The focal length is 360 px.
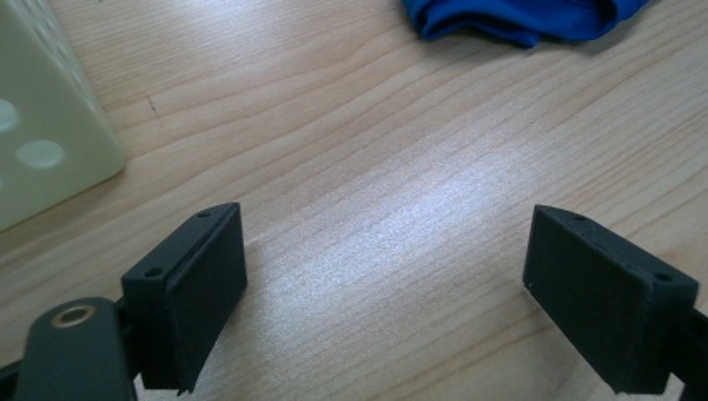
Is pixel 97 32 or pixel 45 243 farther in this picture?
pixel 97 32

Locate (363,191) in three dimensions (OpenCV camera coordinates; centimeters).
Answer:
(0.3, -0.3, 12.0)

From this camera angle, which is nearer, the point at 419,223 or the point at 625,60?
the point at 419,223

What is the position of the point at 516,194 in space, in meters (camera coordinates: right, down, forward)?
(0.054, -0.002, 0.120)

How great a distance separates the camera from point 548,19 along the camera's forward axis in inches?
5.74

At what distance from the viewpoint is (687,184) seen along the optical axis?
0.124m

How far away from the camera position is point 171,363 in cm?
6.2

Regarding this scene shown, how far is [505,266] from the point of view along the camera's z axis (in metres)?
0.109

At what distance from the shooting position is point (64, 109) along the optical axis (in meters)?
0.093

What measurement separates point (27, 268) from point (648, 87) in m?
0.228

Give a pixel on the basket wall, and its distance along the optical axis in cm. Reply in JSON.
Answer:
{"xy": [42, 142], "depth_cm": 9.5}

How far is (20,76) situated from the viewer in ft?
0.268

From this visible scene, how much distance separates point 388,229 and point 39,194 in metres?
0.104

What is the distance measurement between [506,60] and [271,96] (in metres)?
0.098

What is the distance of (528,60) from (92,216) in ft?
0.564

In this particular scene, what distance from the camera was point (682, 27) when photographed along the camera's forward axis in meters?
0.163

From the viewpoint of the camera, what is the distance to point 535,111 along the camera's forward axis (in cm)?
13.8

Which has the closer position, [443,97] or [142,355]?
[142,355]
